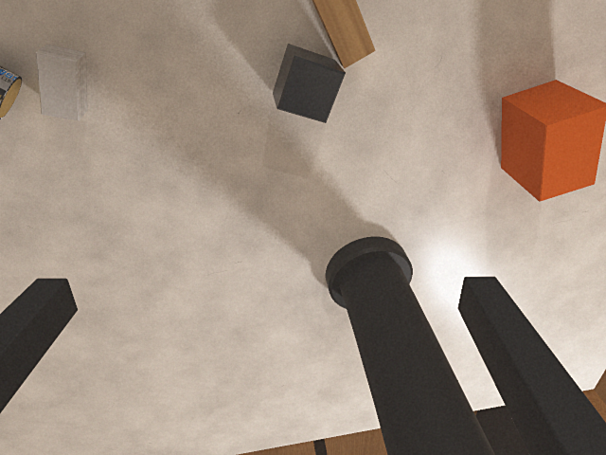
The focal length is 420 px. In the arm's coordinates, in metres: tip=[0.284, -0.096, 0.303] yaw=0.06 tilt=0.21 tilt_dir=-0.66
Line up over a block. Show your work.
Block: at (307, 83)
Where the gripper would land: (238, 42)
Error right in the image ≈ 0.044 m
Error up in the image ≈ -0.020 m
Image right, in the arm's axes = (cos(yaw), sin(yaw)) = (cos(0.06), sin(0.06)) = (0.998, 0.060)
Image up, in the arm's axes = (-sin(yaw), cos(yaw)) = (-0.060, 0.998)
Move = error right × image right + error up × image up = 0.044 × (0.998, 0.060) + (-0.020) × (-0.060, 0.998) = (0.045, -0.017) m
New position = tip + move = (0.284, -0.096) + (0.045, -0.017) = (0.329, -0.113) m
Length of the move = √(0.045² + (-0.017)²) = 0.048 m
Lined up to begin with (within 0.02 m)? 0.048 ≥ 0.02, so no
